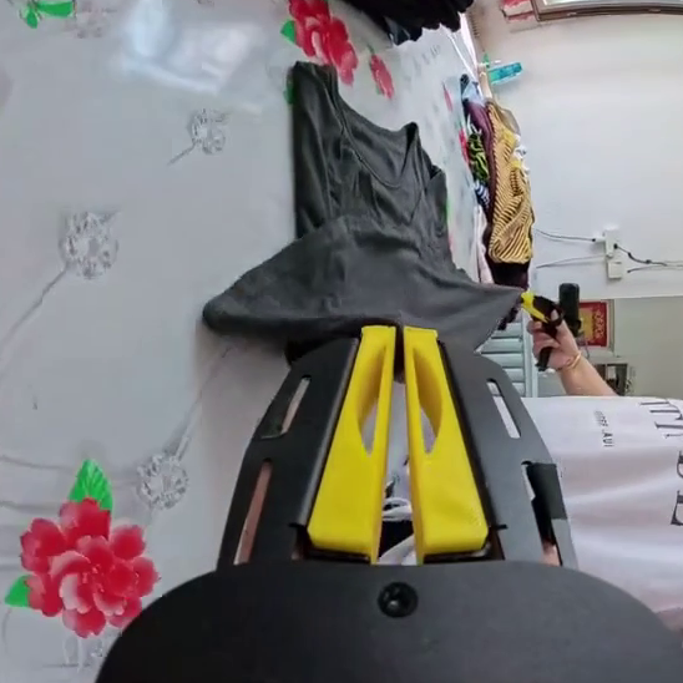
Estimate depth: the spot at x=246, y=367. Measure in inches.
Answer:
10.7
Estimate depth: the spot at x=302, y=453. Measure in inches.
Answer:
3.1
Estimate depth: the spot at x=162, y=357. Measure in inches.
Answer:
8.4
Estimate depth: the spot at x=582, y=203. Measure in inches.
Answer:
72.7
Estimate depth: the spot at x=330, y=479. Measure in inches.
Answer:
2.9
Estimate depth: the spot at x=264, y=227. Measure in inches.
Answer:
11.4
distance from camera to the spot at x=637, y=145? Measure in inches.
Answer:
58.3
